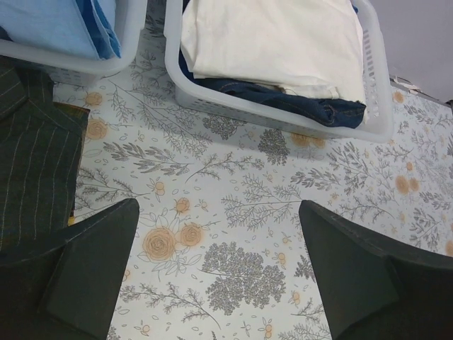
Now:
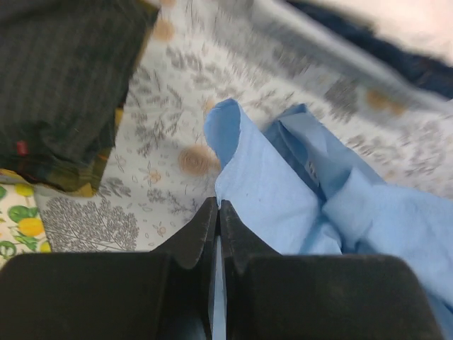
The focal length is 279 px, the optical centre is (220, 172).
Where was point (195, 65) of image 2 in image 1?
[136, 152]
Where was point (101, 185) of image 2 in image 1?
hidden
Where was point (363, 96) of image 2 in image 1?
[289, 138]
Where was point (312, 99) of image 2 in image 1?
[249, 152]
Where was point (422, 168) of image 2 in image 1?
[356, 184]
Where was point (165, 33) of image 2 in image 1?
[99, 131]
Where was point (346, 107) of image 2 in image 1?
[279, 151]
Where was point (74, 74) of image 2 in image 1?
[17, 198]
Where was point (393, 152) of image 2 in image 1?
[330, 177]
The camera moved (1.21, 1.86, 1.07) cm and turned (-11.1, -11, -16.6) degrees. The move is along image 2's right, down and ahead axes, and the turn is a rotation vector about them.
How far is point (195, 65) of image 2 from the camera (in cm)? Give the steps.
Match in image 1: (136, 152)
Lens distortion: small
Corrected for the turn = (136, 152) rotated by (11.1, 11, 16.6) degrees = (206, 83)
Shift in y = 83 - 65 = 18 px
Pixels from centre = 83 - 172 = -89 px
Depth = (focal length * move down - pixels from centre * move ahead) / shift = (279 * 1.86 - (-89) * 1.07) / 18 = (518.94 - (-95.23)) / 18 = 614.17 / 18 = 34.1 cm
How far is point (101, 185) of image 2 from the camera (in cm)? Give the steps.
Match in image 1: hidden, so can't triangulate
Estimated depth: about 31.7 cm
